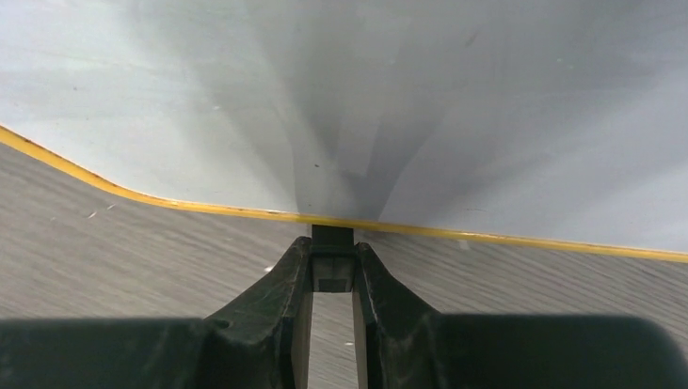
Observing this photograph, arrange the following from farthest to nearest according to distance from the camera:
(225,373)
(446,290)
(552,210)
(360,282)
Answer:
1. (446,290)
2. (552,210)
3. (360,282)
4. (225,373)

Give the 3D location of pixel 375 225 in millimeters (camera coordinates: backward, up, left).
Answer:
(-154, -12, -12)

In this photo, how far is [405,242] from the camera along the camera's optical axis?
154mm

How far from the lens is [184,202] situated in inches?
6.30

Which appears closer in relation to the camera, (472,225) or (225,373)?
(225,373)

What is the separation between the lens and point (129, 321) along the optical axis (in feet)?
0.113

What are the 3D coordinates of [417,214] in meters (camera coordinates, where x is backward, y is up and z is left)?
(-0.146, -0.007, -0.026)

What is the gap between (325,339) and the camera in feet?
0.588

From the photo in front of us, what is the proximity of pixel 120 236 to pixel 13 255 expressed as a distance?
6.0 centimetres

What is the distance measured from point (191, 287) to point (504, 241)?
0.430ft

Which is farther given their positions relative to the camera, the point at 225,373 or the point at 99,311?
the point at 99,311

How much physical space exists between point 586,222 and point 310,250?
0.092m

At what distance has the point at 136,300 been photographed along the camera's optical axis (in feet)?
0.609

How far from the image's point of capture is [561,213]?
0.434 ft

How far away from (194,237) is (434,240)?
0.096 m

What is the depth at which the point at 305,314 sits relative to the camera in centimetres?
9.9

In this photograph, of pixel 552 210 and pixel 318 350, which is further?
pixel 318 350

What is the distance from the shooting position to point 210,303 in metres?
0.180

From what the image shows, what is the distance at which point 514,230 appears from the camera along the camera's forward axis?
0.145m

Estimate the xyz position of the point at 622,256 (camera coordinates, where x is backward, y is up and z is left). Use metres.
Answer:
(-0.144, -0.022, -0.099)

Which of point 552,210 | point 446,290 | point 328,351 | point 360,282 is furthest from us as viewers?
point 328,351

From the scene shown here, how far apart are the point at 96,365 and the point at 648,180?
13.1 centimetres

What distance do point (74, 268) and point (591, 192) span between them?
8.21 inches
